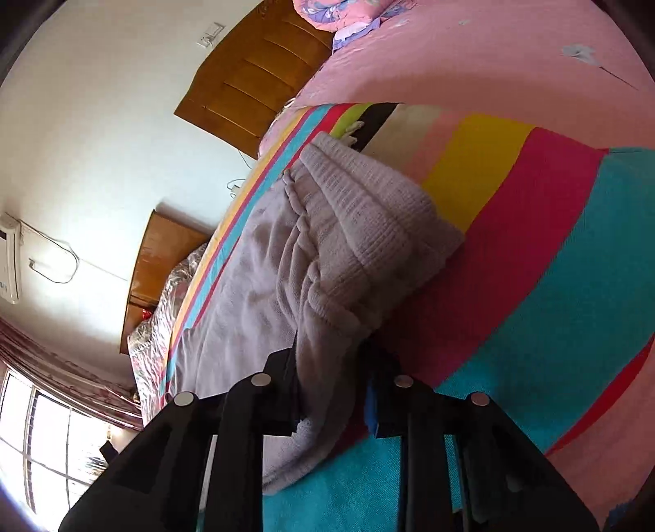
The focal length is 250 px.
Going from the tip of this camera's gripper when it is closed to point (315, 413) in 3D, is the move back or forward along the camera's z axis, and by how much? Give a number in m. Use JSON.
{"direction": "back", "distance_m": 0.044}

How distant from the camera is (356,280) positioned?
3.44 inches

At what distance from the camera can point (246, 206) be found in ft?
1.276

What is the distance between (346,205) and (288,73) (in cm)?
143.2

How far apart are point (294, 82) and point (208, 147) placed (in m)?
0.643

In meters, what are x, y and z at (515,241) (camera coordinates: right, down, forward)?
(0.073, -0.011, 0.079)

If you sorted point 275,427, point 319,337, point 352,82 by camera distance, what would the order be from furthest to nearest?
point 352,82
point 319,337
point 275,427

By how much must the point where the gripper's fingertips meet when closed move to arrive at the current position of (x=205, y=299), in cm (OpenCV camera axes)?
(-21.4, 1.3, 26.4)

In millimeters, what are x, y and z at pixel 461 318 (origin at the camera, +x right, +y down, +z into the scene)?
(51, 19, 87)

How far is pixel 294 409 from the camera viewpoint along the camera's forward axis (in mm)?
71

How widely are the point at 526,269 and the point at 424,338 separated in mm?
50

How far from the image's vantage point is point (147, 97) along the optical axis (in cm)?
93.0

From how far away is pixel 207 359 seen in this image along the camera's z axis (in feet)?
0.804

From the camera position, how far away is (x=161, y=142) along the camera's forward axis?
1133 mm

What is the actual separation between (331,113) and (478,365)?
307 mm

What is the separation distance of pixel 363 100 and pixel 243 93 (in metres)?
0.997

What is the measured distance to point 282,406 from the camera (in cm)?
7.0

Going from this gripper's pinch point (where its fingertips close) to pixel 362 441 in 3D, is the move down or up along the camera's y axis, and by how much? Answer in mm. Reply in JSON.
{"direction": "down", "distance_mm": 41}

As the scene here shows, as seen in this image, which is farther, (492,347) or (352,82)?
(352,82)

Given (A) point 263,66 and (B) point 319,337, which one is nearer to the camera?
(B) point 319,337

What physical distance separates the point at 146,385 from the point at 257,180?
1910 millimetres

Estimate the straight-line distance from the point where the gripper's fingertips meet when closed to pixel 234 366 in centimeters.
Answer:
11.0

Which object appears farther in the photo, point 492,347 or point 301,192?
point 301,192

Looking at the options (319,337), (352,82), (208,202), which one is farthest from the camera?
(208,202)

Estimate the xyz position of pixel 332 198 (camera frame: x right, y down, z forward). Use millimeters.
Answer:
(1, -33, 113)

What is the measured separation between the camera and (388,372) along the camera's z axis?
8.1cm

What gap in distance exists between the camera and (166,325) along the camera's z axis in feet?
4.393
